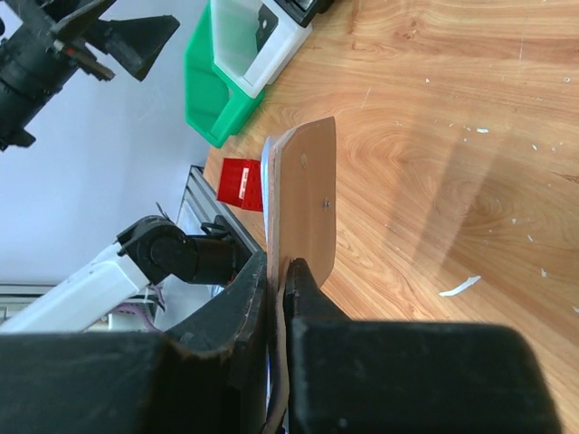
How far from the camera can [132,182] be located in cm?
75.0

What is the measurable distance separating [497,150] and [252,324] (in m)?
0.227

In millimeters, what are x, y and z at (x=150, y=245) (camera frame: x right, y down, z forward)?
(-163, 33, 459)

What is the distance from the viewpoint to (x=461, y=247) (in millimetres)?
261

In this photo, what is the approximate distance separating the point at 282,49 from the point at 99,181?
1.508 ft

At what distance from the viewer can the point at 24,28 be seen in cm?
34.9

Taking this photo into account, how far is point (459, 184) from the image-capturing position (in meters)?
0.268

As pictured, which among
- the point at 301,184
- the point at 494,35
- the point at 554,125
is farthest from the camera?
the point at 494,35

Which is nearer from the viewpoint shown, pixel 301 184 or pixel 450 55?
pixel 301 184

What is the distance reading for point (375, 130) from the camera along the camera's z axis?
1.138 feet

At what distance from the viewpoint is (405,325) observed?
0.034 meters

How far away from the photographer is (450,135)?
0.915 feet

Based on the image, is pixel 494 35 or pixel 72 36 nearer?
pixel 494 35

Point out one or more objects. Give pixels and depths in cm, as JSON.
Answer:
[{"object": "card holder", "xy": [306, 194], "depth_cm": 14.5}]

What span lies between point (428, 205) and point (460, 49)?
11.7cm

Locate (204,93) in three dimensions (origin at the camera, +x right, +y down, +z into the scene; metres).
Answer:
(-0.136, -0.197, 0.619)

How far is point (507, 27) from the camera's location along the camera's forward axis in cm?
25.0

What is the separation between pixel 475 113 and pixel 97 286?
422 mm
